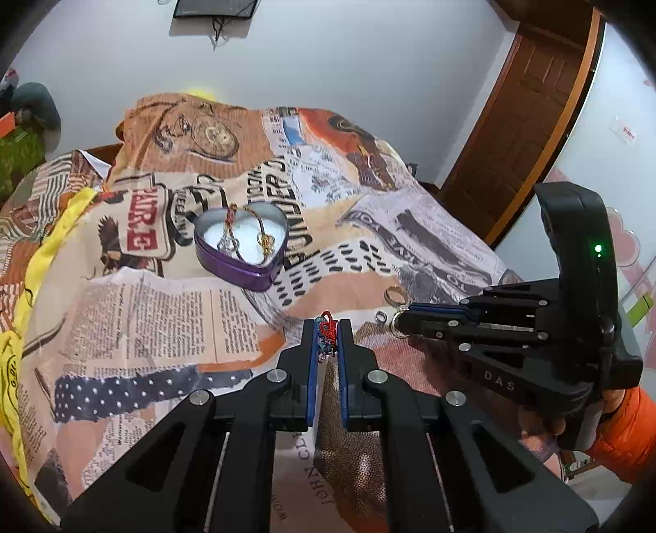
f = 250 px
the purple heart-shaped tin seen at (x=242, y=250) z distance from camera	9.2 inches
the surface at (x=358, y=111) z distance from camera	55.0 inches
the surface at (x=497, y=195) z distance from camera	62.1 inches
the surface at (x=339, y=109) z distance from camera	53.1 inches
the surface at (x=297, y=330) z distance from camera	6.9 inches
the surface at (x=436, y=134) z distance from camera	68.3 inches
